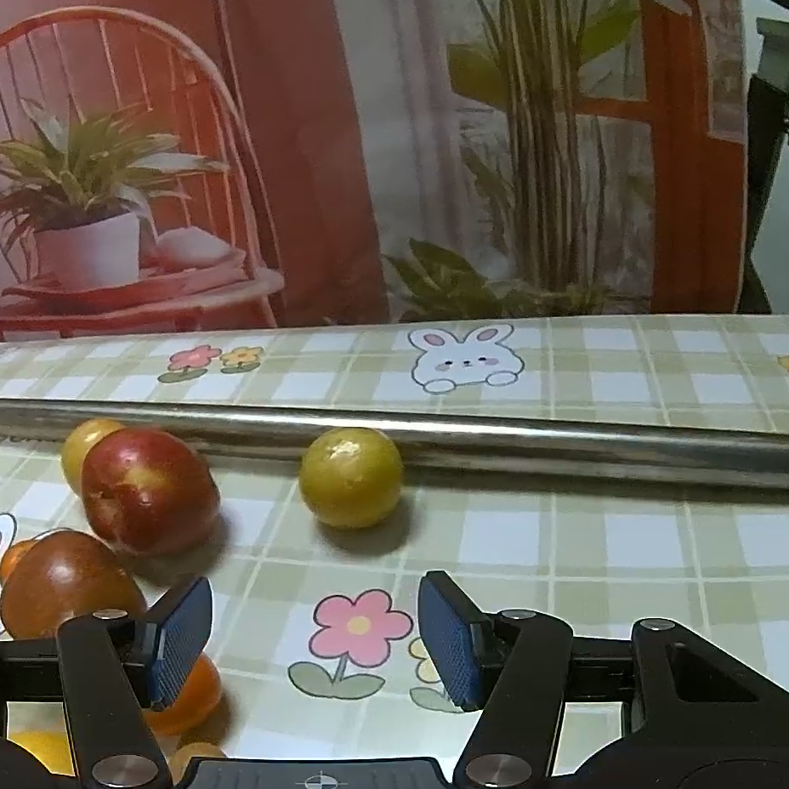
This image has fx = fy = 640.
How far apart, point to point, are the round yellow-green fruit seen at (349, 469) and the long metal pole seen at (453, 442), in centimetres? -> 6.1 centimeters.
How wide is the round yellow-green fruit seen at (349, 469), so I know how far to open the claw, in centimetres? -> 4.8 centimeters.
